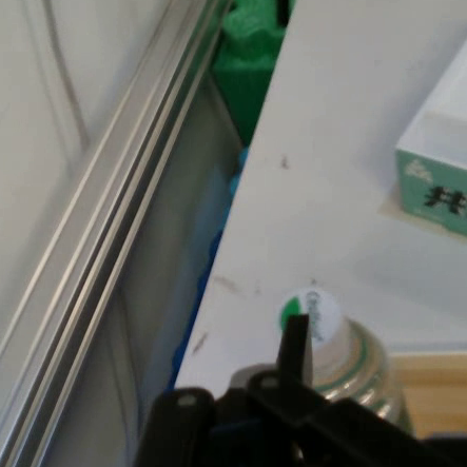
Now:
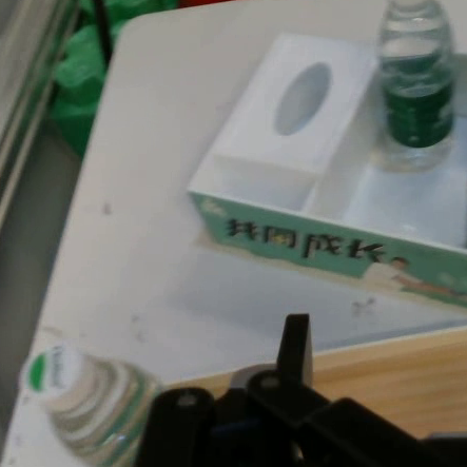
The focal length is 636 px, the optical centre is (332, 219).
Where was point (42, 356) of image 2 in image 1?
[295, 300]
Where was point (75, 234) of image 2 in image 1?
[250, 185]
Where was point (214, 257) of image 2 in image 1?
[402, 227]
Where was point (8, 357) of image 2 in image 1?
[144, 306]
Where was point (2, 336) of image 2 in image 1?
[141, 284]
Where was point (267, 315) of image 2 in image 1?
[463, 299]
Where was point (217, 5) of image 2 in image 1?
out of view
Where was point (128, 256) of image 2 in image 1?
[306, 215]
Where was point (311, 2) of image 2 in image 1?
out of view
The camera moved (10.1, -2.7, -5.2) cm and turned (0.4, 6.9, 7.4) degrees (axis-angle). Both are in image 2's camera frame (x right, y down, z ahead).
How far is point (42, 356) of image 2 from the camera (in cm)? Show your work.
Same point in image 1: (295, 300)
Lens distortion: small
With the camera's turn undone = (295, 300) rotated by (-0.4, -6.9, -7.4) degrees = (229, 315)
Disparity in x = 229 - 42 = 187 px
Pixels from centre = 229 - 332 = -103 px
Depth = (focal length * move right - pixels from centre * move ahead) / disparity = (636 * 10.1 - (-103) * (-5.2)) / 187 = (6423.6 - 535.6) / 187 = 5888 / 187 = 31.5 cm
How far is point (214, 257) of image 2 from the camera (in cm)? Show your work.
Same point in image 1: (402, 227)
Lens distortion: small
With the camera's turn undone = (402, 227) rotated by (-0.4, -6.9, -7.4) degrees = (326, 227)
Disparity in x = 326 - 214 = 112 px
Pixels from centre = 326 - 332 = -6 px
Depth = (focal length * move right - pixels from centre * move ahead) / disparity = (636 * 10.1 - (-6) * (-5.2)) / 112 = (6423.6 - 31.2) / 112 = 6392.4 / 112 = 57.1 cm
